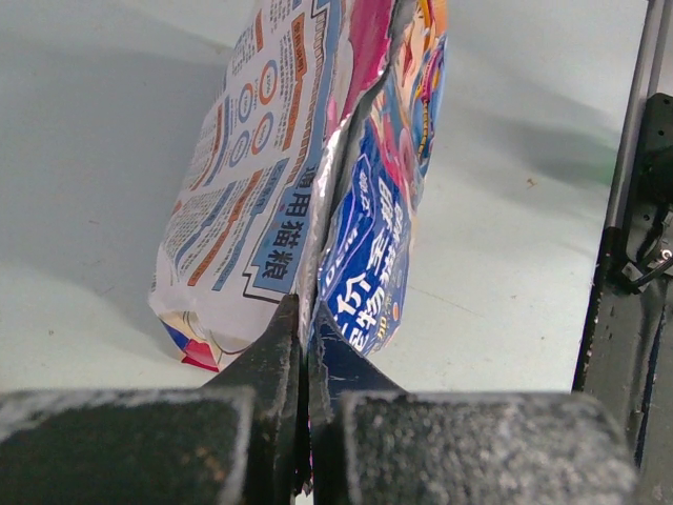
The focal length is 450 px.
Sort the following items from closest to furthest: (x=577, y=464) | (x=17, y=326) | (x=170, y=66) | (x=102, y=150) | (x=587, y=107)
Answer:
(x=577, y=464) < (x=17, y=326) < (x=102, y=150) < (x=170, y=66) < (x=587, y=107)

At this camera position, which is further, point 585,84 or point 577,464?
point 585,84

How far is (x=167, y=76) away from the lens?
17.96 inches

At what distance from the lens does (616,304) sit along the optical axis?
44.1 centimetres

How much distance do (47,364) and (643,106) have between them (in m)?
0.648

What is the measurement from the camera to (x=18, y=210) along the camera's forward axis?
1.326 ft

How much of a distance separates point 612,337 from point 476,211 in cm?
17.0

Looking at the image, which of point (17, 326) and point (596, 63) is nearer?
point (17, 326)

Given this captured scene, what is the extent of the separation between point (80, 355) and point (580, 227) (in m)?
0.486

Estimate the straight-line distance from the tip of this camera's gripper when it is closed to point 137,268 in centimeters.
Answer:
30.6

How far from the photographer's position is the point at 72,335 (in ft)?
1.251

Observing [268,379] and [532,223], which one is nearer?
[268,379]

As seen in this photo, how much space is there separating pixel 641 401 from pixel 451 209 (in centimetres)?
24.2

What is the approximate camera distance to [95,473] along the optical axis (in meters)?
0.030

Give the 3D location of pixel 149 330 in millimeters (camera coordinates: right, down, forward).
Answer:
(-165, 69, 390)

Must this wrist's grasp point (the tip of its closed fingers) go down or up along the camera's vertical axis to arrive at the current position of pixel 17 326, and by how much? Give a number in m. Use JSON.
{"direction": "down", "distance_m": 0.047}

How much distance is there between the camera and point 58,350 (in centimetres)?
37.7

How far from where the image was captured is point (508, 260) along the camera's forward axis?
0.444 m

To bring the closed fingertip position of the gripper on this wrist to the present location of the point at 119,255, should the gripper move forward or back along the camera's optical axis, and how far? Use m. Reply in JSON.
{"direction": "forward", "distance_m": 0.255}

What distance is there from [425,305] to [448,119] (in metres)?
0.198

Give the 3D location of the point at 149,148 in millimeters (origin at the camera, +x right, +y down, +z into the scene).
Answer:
(-183, -101, 434)

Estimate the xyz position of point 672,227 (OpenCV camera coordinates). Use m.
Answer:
(0.330, -0.024, 0.459)

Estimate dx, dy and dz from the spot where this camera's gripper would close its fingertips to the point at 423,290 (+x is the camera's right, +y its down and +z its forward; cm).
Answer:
(9.1, 1.8, 27.8)

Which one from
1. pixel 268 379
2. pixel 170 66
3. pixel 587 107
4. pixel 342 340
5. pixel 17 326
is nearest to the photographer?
pixel 268 379

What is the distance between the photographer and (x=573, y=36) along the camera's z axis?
52.2cm

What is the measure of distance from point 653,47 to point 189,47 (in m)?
0.518

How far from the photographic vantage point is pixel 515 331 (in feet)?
1.399
